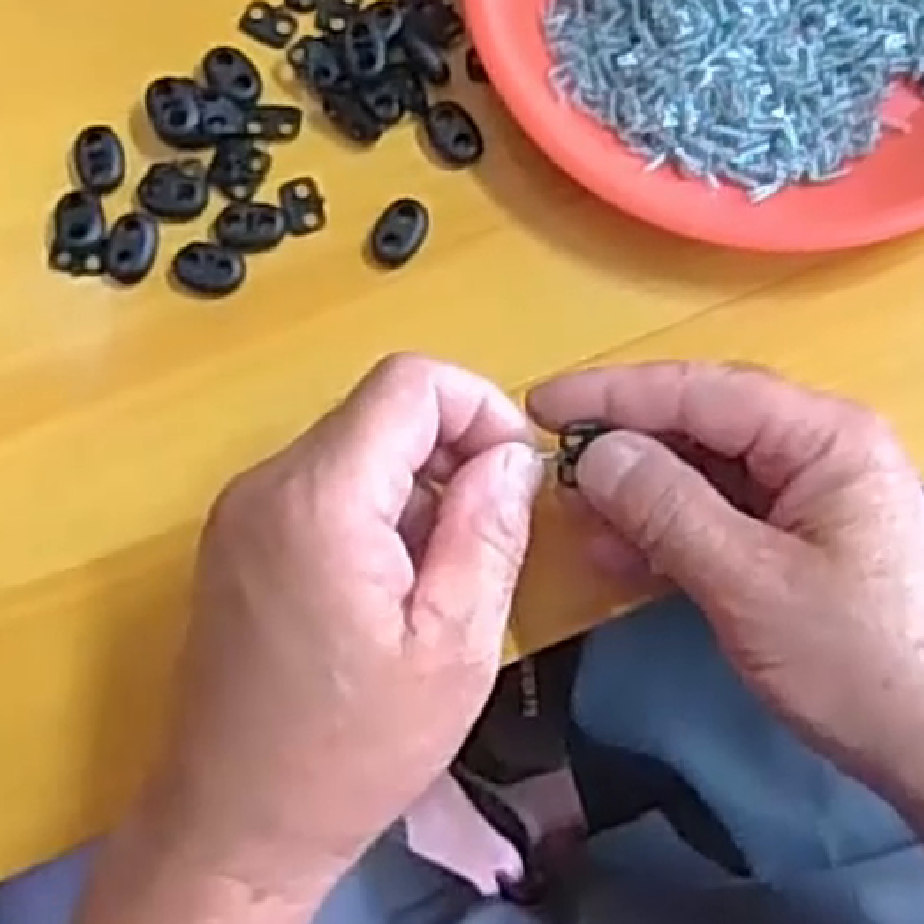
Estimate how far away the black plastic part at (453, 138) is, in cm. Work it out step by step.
Edge pixels: (436, 101), (469, 167)
Real span ≈ 2.4 cm
Apparent span = √((469 − 436)² + (167 − 101)²) = 74 px
Focal length ≈ 1350 px
Distance from the camera = focal length × real span ÷ apparent span = 1350 × 2.4 ÷ 74 = 43.8 cm
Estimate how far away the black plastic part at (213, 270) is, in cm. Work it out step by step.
Edge pixels: (169, 269), (246, 269)
Real span ≈ 2.4 cm
Apparent span = 246 − 169 = 77 px
Distance from the camera = focal length × real span ÷ apparent span = 1350 × 2.4 ÷ 77 = 42.1 cm
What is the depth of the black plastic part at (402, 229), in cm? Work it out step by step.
Edge pixels: (398, 198), (398, 269)
Real span ≈ 2.2 cm
Apparent span = 269 − 198 = 71 px
Distance from the camera = focal length × real span ÷ apparent span = 1350 × 2.2 ÷ 71 = 41.8 cm
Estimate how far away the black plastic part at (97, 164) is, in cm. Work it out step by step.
Edge pixels: (97, 125), (97, 195)
Real span ≈ 2.2 cm
Apparent span = 195 − 125 = 70 px
Distance from the camera = focal length × real span ÷ apparent span = 1350 × 2.2 ÷ 70 = 42.4 cm
